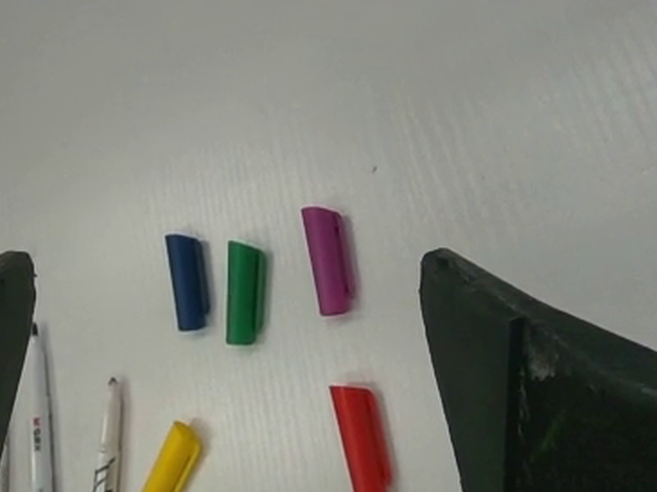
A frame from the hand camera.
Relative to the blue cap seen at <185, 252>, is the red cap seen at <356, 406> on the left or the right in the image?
right
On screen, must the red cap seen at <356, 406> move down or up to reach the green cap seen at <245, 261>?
up
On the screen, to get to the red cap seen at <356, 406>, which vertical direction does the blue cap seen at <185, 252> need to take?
down
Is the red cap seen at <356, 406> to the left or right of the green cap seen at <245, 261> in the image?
right
